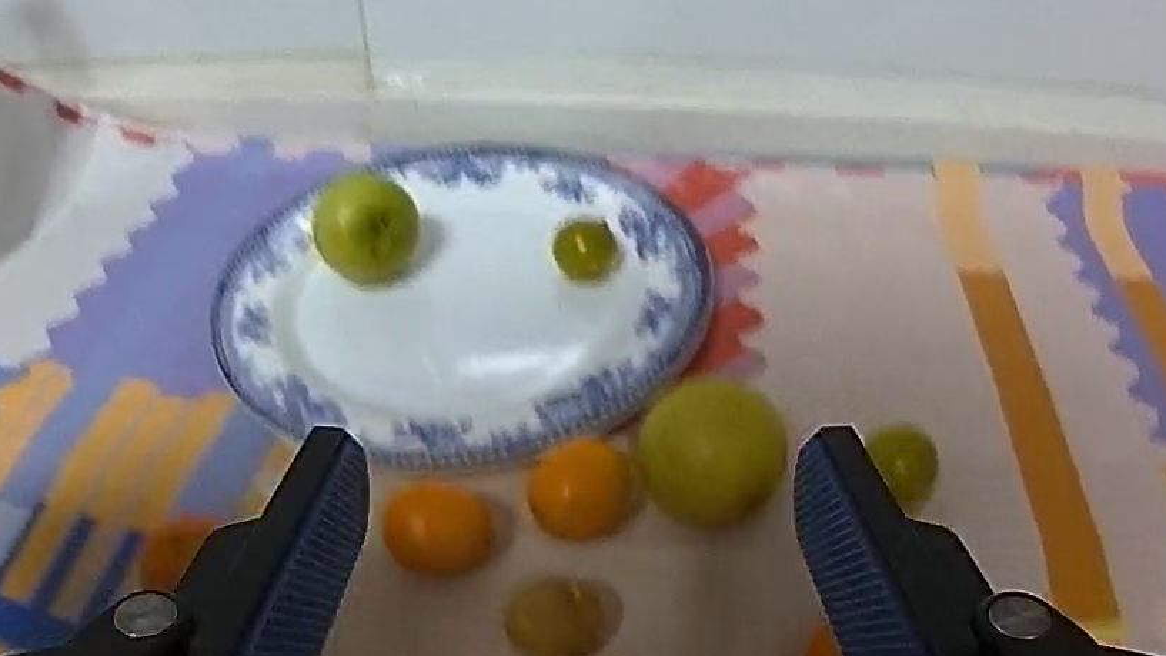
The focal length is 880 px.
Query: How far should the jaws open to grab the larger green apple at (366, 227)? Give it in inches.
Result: 1.9in.
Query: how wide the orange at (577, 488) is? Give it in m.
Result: 0.035m.
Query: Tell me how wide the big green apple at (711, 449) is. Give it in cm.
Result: 4.9cm.
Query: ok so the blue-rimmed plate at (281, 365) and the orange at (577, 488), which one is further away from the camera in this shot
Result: The blue-rimmed plate.
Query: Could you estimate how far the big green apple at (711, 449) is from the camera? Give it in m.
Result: 0.261m.
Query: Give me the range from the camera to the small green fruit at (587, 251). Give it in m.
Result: 0.384m.
